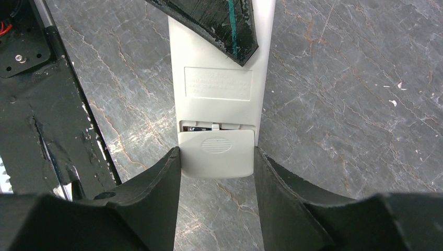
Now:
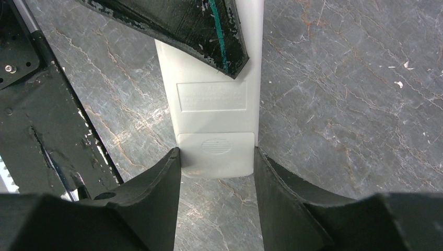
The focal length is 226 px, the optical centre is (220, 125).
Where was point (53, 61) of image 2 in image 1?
[63, 56]
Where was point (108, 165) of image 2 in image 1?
[106, 161]
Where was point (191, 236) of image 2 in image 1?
[184, 240]
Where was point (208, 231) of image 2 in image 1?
[202, 235]
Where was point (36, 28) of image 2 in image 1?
[51, 23]
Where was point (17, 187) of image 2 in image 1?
[8, 177]
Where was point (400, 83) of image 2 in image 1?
[394, 102]
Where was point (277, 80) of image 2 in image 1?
[279, 90]
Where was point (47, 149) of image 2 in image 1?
[46, 140]
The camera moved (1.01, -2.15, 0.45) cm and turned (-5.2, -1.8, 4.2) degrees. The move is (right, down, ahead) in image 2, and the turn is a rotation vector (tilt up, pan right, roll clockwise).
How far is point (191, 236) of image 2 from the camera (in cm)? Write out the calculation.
In image 1: (184, 240)
Lens distortion: small
With the camera's turn undone = (184, 240) rotated by (5.2, 1.8, -4.2) degrees = (200, 217)
Disparity in y = 217 - 236 = -19 px
Pixels from centre = 217 - 125 = 92 px
Depth = (focal length * move down - pixels from centre * move ahead) / disparity = (226 * (-2.15) - 92 * 0.45) / (-19) = (-485.9 - 41.4) / (-19) = -527.3 / (-19) = 27.8 cm
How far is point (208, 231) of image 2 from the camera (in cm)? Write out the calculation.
In image 1: (202, 235)
Lens distortion: small
With the camera's turn undone = (202, 235) rotated by (5.2, 1.8, -4.2) degrees = (217, 211)
Disparity in y = 211 - 231 = -20 px
Pixels from centre = 211 - 125 = 86 px
Depth = (focal length * move down - pixels from centre * move ahead) / disparity = (226 * (-2.15) - 86 * 0.45) / (-20) = (-485.9 - 38.7) / (-20) = -524.6 / (-20) = 26.2 cm
